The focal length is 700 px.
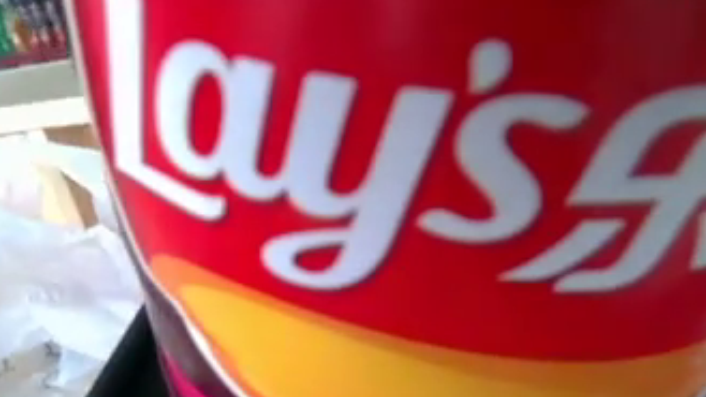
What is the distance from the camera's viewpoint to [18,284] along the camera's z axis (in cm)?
47.7

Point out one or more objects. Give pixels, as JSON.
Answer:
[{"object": "chips can", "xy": [513, 194]}]

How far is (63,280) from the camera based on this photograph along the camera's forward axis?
480mm

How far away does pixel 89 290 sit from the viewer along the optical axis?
0.48 metres

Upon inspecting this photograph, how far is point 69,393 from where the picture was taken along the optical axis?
436mm

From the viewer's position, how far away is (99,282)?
47.8 centimetres
